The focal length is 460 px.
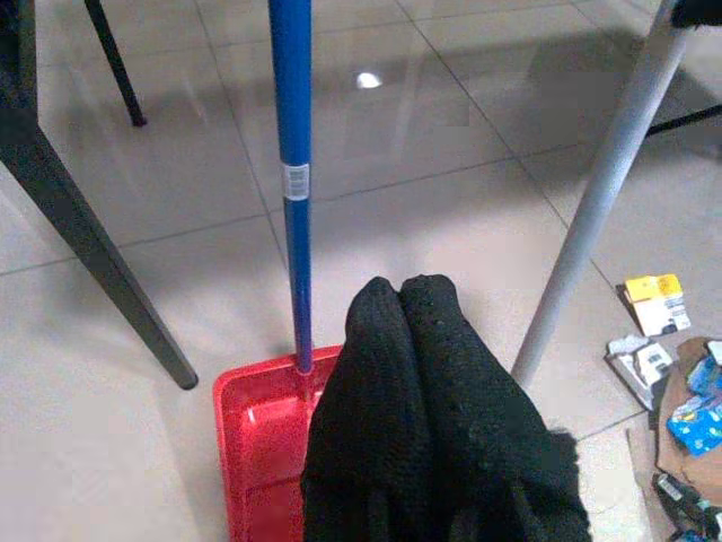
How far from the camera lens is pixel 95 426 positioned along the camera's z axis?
0.587 meters

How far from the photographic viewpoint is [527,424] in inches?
2.46

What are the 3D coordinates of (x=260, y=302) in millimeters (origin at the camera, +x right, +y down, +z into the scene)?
(-166, 56, 712)

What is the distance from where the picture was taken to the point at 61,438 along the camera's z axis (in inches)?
22.74

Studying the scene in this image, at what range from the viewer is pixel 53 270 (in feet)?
2.250

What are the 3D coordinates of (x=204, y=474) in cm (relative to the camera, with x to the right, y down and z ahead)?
(-20.4, 26.4, 57.1)

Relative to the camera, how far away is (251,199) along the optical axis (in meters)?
0.818

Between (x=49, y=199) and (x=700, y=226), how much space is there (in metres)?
1.052

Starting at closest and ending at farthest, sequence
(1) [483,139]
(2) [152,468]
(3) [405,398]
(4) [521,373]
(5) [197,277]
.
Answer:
(3) [405,398] → (4) [521,373] → (2) [152,468] → (5) [197,277] → (1) [483,139]

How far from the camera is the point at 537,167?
924 mm

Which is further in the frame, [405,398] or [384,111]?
[384,111]

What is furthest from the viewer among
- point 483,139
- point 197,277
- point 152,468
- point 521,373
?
point 483,139

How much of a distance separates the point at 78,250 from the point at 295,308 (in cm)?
18.0

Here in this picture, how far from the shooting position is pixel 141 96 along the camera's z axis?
35.54 inches

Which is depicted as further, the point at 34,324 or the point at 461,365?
the point at 34,324

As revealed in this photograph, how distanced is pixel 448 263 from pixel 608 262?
0.988ft

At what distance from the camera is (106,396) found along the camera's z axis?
605 millimetres

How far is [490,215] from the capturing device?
853 mm

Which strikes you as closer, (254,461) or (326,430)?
(326,430)

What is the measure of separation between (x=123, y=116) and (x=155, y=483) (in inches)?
26.56

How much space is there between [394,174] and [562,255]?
22.63 inches

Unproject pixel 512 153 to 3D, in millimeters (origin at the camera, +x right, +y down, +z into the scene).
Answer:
(301, -233, 937)

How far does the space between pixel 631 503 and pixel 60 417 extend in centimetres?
77.0
